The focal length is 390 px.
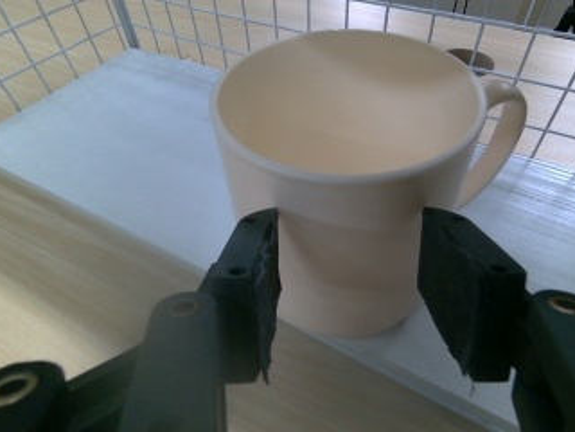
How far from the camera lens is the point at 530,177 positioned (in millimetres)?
211

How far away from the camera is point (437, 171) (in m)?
0.091

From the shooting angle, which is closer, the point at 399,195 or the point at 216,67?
the point at 399,195

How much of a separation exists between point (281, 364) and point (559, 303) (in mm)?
126

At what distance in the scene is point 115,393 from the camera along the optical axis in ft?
0.217

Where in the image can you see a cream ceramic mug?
(358, 171)

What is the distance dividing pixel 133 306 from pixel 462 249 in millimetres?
167

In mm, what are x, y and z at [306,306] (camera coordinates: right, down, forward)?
(7, 32, 139)

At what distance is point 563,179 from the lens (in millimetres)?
208

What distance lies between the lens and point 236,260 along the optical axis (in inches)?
3.07

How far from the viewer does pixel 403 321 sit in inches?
6.37

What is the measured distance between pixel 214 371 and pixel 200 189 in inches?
7.01

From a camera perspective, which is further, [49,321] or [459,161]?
[49,321]

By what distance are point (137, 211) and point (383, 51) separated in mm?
149

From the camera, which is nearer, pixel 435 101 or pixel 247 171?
pixel 247 171

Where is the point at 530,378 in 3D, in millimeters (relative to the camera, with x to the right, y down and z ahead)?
(44, 29, 67)

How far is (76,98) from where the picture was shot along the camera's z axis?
303 millimetres

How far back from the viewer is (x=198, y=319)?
0.066m
